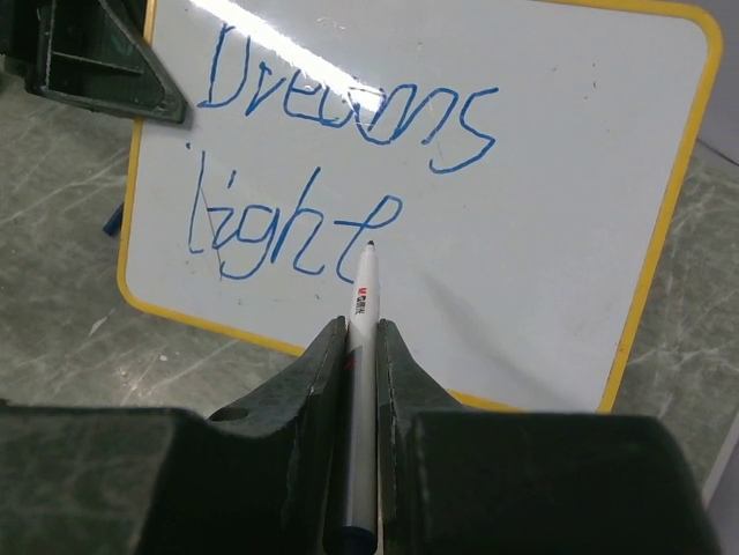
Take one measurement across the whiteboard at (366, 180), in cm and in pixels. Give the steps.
Real span ≈ 29.8 cm
Edges: (131, 153), (669, 215)
Span in pixels = √((669 - 131)² + (215 - 153)²) = 542 px
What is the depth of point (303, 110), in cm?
25.0
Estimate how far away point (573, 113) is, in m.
0.219
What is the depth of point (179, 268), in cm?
27.6
